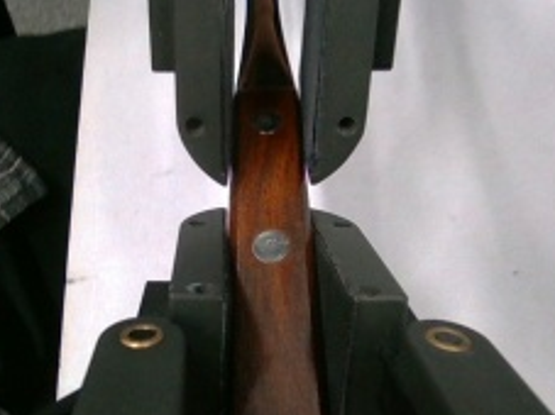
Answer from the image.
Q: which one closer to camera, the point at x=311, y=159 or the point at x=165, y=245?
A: The point at x=311, y=159.
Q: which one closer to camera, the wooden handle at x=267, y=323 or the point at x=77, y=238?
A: The wooden handle at x=267, y=323.
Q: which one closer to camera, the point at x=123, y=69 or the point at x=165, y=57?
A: The point at x=165, y=57.
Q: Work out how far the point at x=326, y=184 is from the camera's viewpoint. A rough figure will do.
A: About 7 inches.
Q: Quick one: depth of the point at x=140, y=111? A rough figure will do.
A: About 7 inches.
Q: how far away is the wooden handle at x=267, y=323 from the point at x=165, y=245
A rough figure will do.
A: About 4 inches.
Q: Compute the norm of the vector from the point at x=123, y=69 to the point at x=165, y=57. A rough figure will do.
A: About 4 inches.
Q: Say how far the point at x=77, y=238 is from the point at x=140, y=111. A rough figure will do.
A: About 2 inches.
